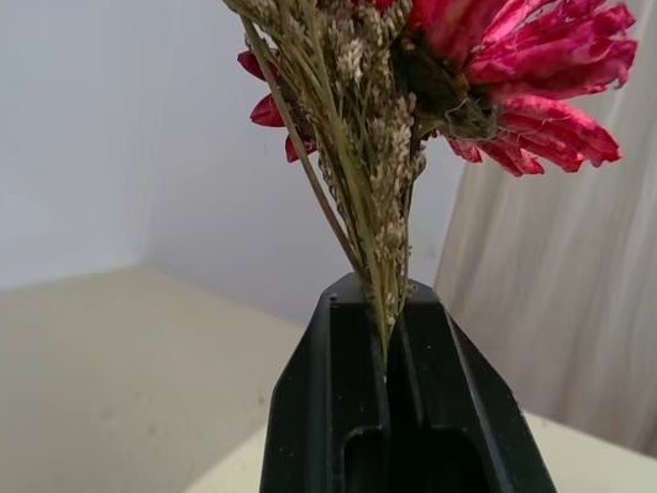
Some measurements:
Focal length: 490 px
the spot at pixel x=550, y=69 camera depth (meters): 0.084
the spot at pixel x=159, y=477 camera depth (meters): 0.357
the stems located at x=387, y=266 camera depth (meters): 0.076
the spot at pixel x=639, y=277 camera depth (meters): 0.841
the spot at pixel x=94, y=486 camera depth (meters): 0.334
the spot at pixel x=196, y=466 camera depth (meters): 0.378
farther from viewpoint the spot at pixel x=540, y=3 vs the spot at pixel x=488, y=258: spot at pixel x=488, y=258
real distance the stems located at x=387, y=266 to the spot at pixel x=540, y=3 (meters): 0.060
